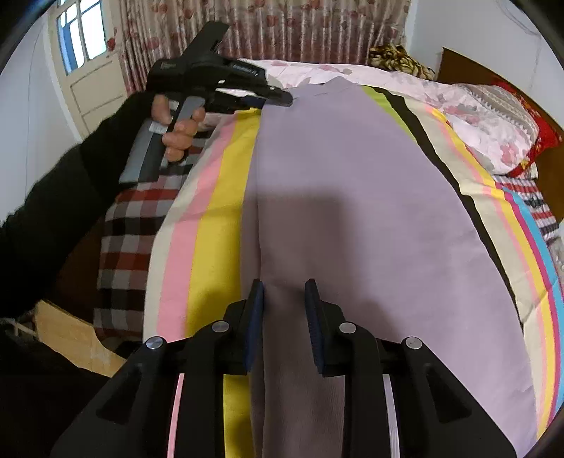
Query: Is pixel 132,360 at a shallower depth than pixel 309,210?
Result: Yes.
Query: How far into the scene is pixel 182,319, counting from the camera?
Result: 132 mm.
Query: Give me the range from the camera to pixel 445,267.
Result: 129 mm.
Query: How far away does pixel 300,94 sit from the point where this was shot?
Result: 290 mm.
